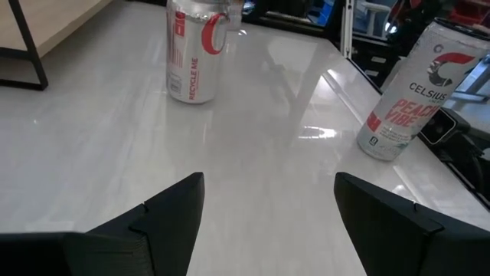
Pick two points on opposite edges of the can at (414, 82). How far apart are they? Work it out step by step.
True size ≈ 5.5 cm
Edges: (399, 70), (440, 105)
Size in the image = √((440 − 399)² + (105 − 70)²) = 54 px
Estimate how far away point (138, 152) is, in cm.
23.9
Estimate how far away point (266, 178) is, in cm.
25.4
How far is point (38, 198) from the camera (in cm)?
18.1
